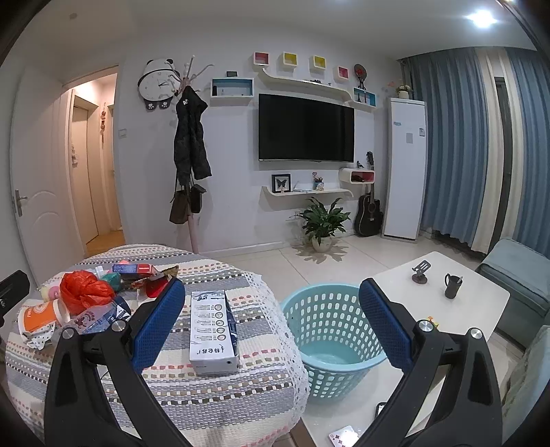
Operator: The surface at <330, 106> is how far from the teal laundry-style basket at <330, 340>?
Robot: 209 cm
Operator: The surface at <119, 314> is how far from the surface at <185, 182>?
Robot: 126 cm
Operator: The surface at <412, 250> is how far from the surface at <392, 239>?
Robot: 35 cm
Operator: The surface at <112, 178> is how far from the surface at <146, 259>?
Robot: 329 cm
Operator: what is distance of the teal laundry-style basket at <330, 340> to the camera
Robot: 54 cm
